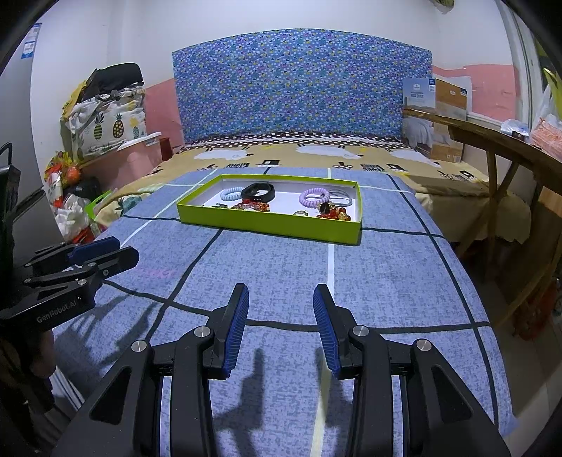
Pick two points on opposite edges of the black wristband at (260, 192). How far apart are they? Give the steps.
Physical size ≈ 5.9 cm
Opposite edges: (241, 192), (274, 192)
Apparent size = 274 - 241 = 33 px
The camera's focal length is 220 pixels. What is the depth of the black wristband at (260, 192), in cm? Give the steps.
Distance = focal length * physical size / apparent size = 220 * 5.9 / 33 = 39.3 cm
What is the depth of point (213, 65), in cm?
114.6
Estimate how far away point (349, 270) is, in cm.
22.6
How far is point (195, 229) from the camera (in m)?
0.315
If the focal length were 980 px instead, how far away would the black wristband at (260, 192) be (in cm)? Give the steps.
Distance = focal length * physical size / apparent size = 980 * 5.9 / 33 = 175.2 cm
